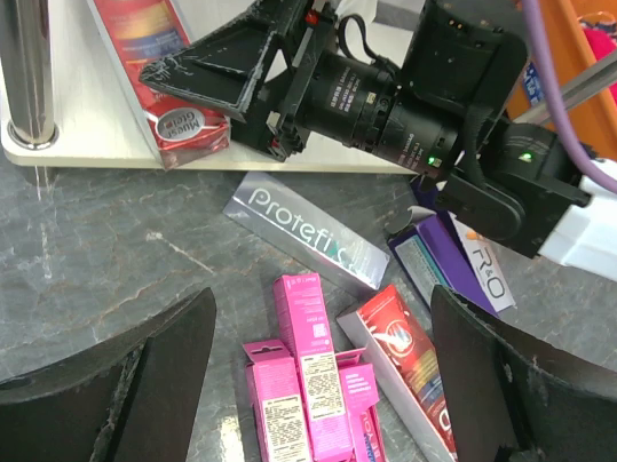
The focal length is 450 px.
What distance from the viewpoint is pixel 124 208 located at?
0.400 metres

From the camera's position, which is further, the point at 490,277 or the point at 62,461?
the point at 490,277

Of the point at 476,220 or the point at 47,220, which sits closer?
the point at 476,220

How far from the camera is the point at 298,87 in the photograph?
0.960ft

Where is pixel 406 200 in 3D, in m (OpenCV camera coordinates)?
(0.124, -0.038, 0.560)

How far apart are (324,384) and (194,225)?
0.615 ft

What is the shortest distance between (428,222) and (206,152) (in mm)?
259

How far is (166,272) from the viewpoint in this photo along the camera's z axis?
1.301 ft

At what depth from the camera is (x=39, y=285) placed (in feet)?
1.148

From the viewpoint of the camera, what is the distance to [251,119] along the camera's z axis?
368 mm

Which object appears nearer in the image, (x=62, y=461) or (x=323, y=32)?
(x=62, y=461)

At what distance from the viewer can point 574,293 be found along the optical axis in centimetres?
65.1

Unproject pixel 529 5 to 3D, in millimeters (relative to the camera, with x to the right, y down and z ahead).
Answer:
(114, -117, 228)

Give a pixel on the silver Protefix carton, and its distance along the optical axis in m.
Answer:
(303, 232), 0.429 m

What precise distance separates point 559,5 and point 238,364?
62.3 centimetres

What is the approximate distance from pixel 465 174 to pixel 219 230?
0.792ft

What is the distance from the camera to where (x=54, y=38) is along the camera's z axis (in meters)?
0.359

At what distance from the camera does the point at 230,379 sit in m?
0.388
